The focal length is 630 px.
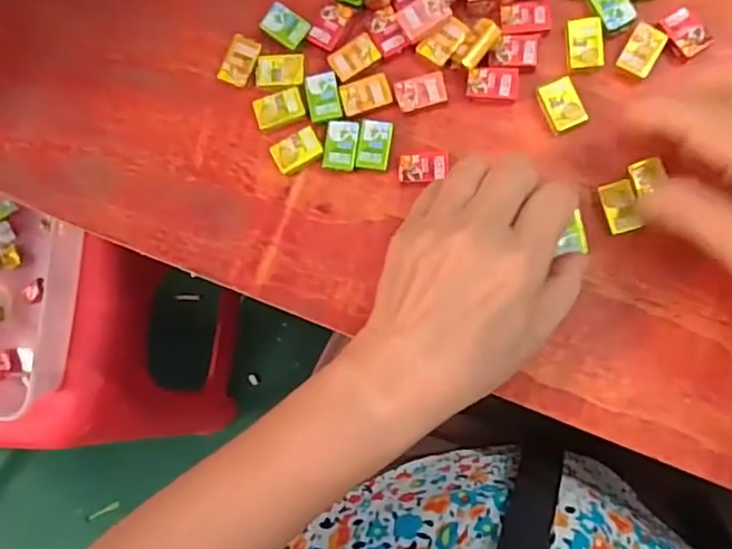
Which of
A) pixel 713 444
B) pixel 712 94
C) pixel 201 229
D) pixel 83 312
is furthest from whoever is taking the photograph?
pixel 83 312

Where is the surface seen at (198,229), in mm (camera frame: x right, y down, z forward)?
(-92, -25, 346)

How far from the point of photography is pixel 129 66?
35.5cm

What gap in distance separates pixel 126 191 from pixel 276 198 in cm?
8.4

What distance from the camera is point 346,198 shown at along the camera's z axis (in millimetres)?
336

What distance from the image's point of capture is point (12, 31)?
36.7 centimetres

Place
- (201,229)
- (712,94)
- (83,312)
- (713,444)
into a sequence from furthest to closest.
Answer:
(83,312) → (201,229) → (713,444) → (712,94)

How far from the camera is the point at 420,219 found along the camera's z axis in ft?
0.938

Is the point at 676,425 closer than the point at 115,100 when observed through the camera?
Yes

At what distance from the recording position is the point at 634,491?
1.400 feet

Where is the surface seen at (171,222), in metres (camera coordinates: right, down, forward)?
(-0.107, -0.029, 0.348)

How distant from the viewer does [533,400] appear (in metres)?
0.318

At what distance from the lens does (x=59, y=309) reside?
612 millimetres

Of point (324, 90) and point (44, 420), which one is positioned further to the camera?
point (44, 420)

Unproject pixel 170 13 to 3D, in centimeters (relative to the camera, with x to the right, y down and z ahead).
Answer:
(-11.0, -14.7, 35.6)

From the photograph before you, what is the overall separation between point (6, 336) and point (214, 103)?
463 millimetres

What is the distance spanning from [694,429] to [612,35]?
0.202 metres

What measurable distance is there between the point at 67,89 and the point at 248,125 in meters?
0.109

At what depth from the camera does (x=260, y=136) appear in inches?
13.46

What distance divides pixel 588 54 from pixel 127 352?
1.865 ft

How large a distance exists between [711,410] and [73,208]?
1.140 feet

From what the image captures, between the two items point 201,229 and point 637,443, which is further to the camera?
point 201,229

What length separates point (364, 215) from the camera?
0.335 m
